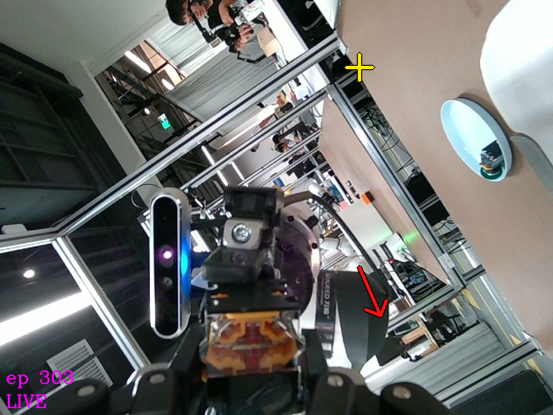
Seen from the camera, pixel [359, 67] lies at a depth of 114.5 cm.
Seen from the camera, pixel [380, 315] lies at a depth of 32.6 cm.
